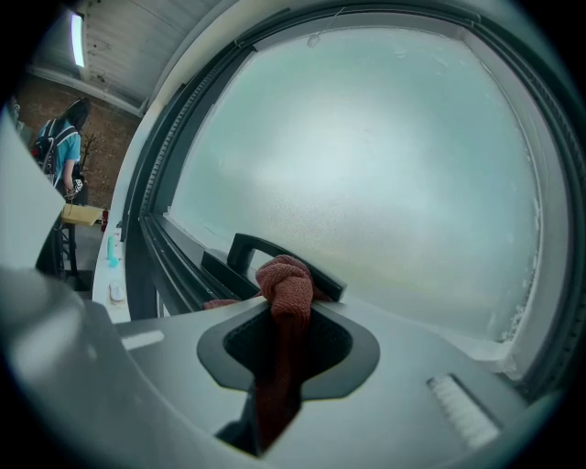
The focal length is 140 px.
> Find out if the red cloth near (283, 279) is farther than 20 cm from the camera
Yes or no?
No.
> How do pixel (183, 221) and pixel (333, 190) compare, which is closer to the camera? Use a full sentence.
Pixel (183, 221) and pixel (333, 190) differ in depth, and the closer of them is pixel (333, 190).
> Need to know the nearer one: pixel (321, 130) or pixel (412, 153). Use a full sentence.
In the comparison between pixel (321, 130) and pixel (412, 153), the closer to the camera is pixel (412, 153).
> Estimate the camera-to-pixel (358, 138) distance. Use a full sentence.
The range from the camera to pixel (358, 138) is 13.6 cm.
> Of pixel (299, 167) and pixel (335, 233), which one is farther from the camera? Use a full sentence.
For pixel (335, 233) versus pixel (299, 167), the deeper object is pixel (299, 167).
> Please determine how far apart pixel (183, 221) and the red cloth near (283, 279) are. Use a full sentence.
A straight line from pixel (183, 221) to the red cloth near (283, 279) would be 32.7 cm long.
